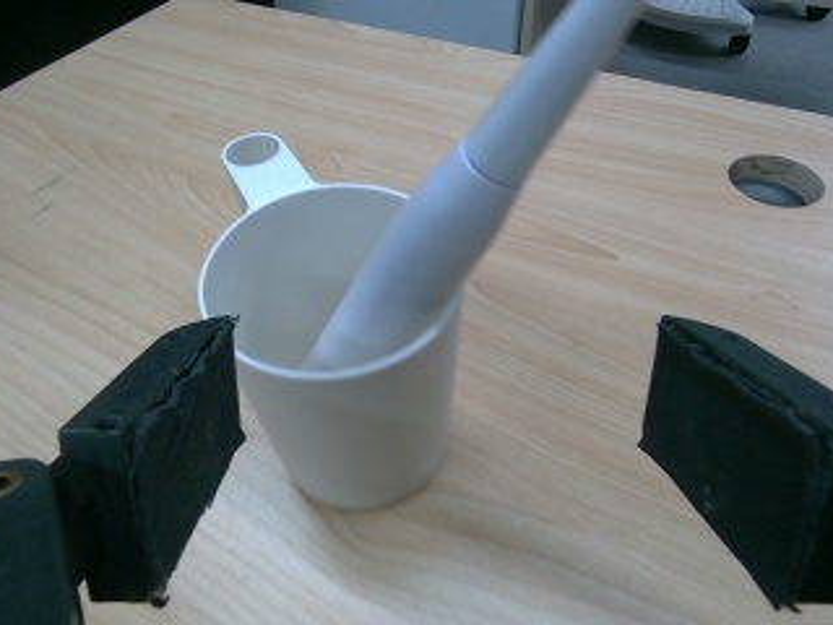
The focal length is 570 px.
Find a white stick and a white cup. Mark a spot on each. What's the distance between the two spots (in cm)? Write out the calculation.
White stick: at (438, 235), depth ≈ 14.2 cm
White cup: at (355, 420), depth ≈ 16.3 cm
Difference across the image ≈ 5.5 cm
Depth difference = 16.3 − 14.2 = 2.1 cm
Total distance = √(difference across the image² + depth difference²) = √(5.5² + 2.1²) = 5.9 cm
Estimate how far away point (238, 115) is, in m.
0.41
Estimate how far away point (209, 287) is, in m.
0.17
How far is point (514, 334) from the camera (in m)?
0.26
